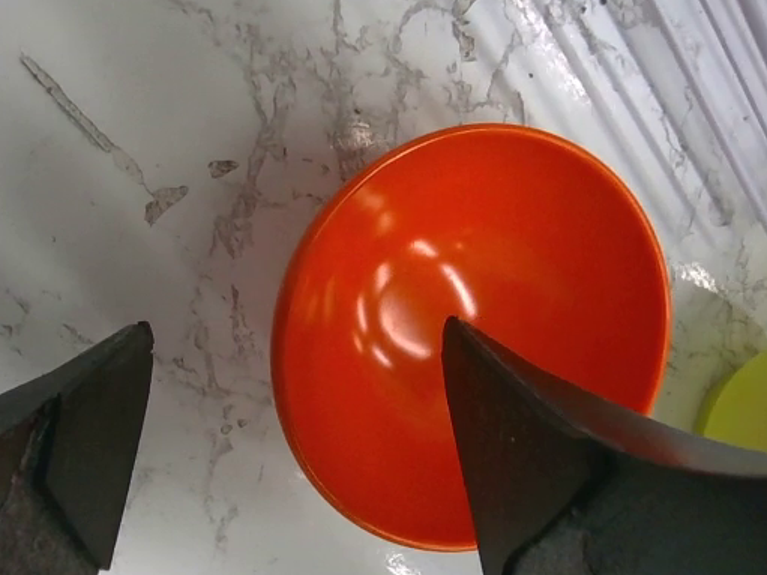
Q1. How much do the fingers need to go left or right to get in line with the glossy red round bowl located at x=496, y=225 in inches? No need to be exact. Just the number. Use signs: + is left.
A1. -2

Q2. After a 0.9 inches push forward along its pointing axis, is the end effector still shy of the glossy red round bowl? Reply YES or NO.
A2. YES.

